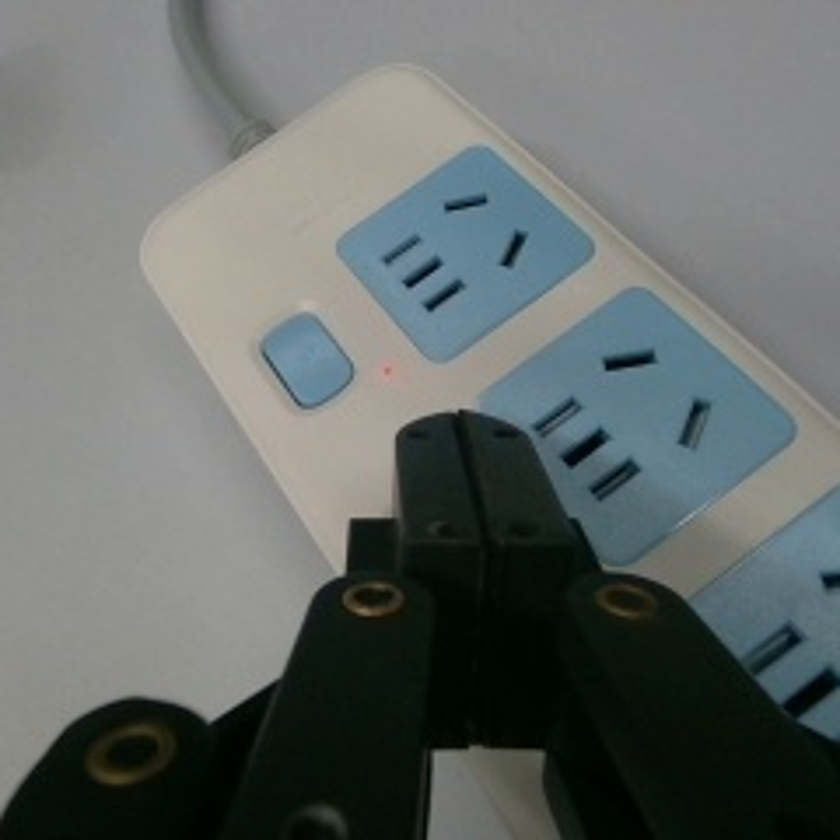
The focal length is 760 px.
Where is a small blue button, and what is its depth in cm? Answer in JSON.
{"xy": [309, 358], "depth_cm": 13.0}
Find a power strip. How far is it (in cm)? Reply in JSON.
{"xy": [397, 285], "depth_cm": 13.2}
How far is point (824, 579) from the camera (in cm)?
9.8
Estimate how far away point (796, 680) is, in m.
0.094
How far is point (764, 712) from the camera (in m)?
0.053
